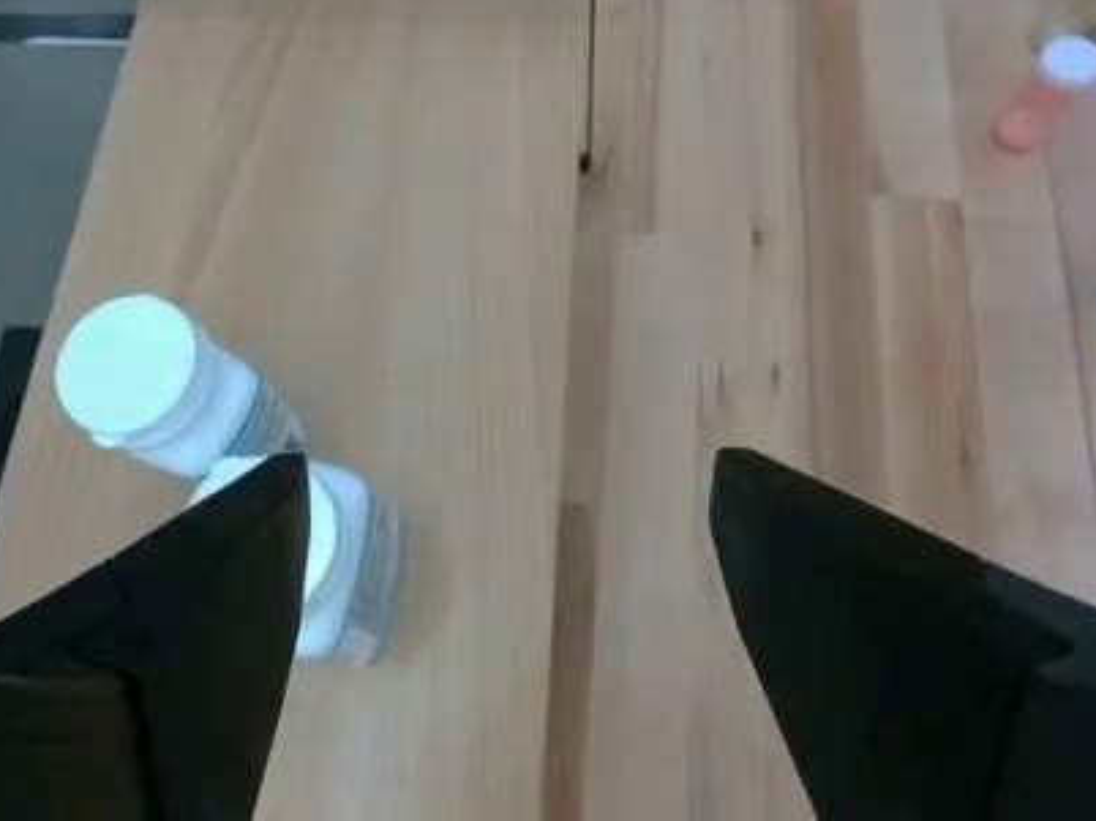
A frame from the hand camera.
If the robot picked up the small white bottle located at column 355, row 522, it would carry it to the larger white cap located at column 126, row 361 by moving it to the left in the frame.
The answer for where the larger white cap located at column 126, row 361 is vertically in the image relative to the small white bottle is up.
